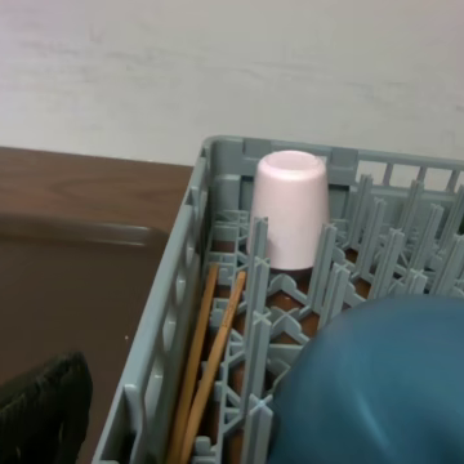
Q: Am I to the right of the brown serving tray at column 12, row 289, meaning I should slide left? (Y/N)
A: Y
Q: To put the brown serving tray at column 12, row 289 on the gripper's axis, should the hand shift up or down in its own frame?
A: Go down.
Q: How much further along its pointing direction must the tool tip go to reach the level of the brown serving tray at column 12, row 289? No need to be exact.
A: 22 cm more.
